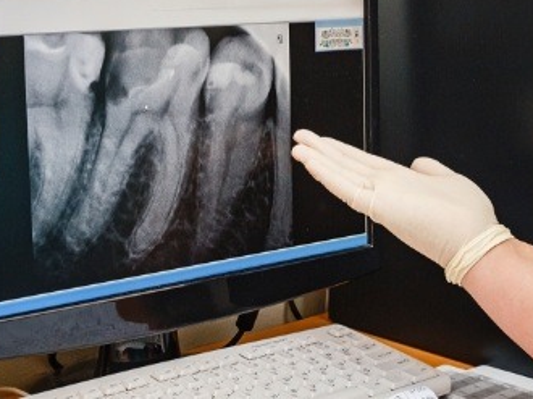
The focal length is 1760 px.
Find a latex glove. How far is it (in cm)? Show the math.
Location: (409, 201)
Edges: (294, 139), (496, 244)
Apparent size = √((496 − 294)² + (244 − 139)²) = 228 px
Actual size ≈ 17.5 cm
Depth = focal length × actual size ÷ apparent size = 1760 × 17.5 ÷ 228 = 135.1 cm
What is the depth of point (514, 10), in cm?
152.1
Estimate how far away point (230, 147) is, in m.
1.450
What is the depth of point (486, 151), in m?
1.556
